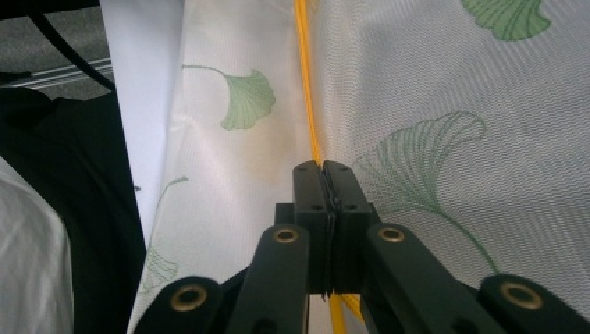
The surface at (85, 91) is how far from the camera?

1045 millimetres

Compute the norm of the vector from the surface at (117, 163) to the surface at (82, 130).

53 millimetres

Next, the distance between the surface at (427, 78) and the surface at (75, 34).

1462 millimetres

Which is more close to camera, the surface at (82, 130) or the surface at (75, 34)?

the surface at (82, 130)

